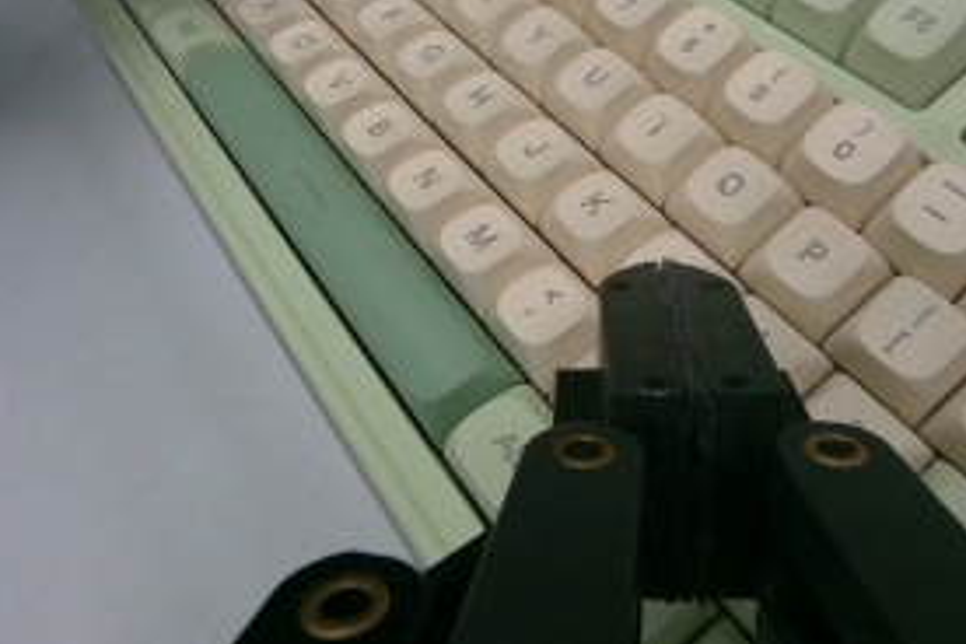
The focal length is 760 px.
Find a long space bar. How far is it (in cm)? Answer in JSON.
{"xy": [442, 362], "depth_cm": 12.4}
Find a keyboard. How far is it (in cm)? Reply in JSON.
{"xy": [519, 75], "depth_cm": 15.7}
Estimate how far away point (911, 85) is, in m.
0.134
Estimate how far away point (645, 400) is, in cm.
7.1
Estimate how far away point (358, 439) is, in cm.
12.6
